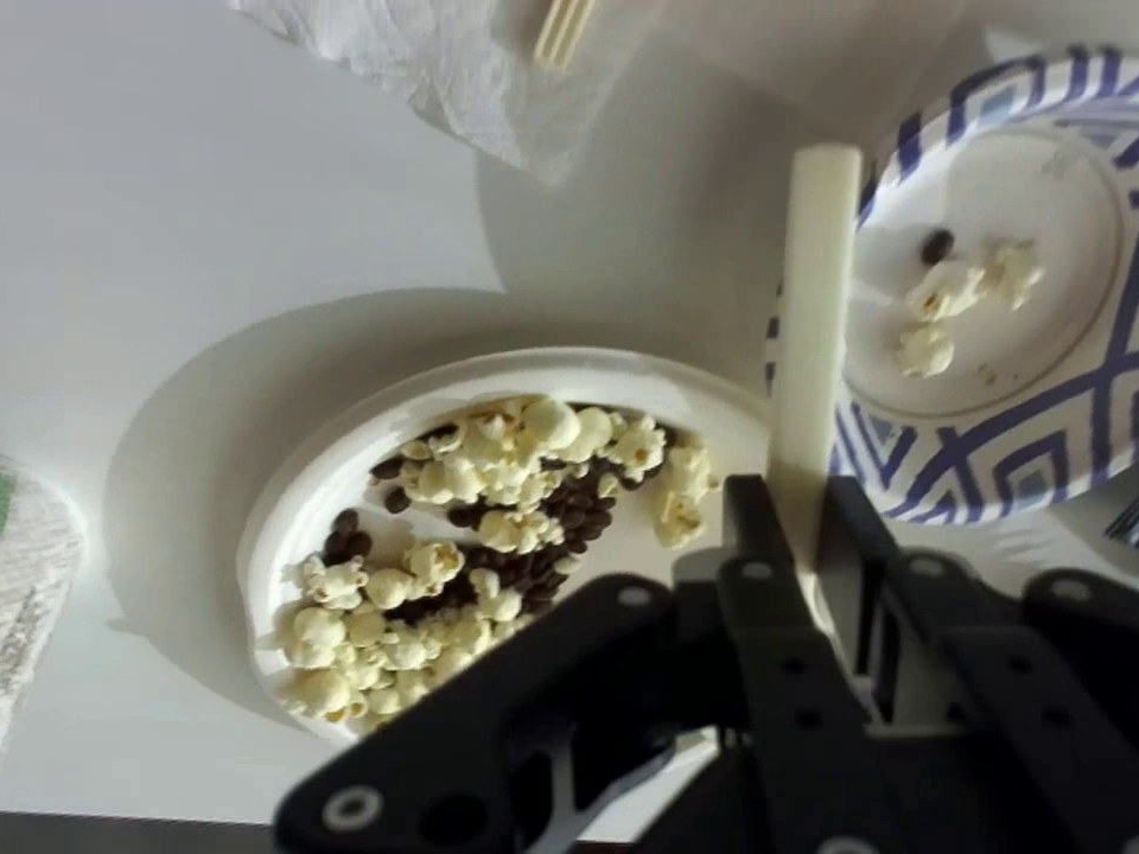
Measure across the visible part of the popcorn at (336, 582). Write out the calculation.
True span ~ 2.1 cm
Endpoints: (303, 581), (366, 584)
Span in the image = sqrt((366 - 303)**2 + (584 - 581)**2) = 63 px
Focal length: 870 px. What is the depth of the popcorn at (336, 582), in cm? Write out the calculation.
Depth = focal length * true span / span in the image = 870 * 2.1 / 63 = 29.0 cm
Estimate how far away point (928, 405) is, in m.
0.310
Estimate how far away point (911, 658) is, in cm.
11.5
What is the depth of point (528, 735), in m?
0.096
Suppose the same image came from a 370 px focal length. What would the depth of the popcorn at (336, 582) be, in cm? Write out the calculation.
Depth = focal length * true span / span in the image = 370 * 2.1 / 63 = 12.3 cm
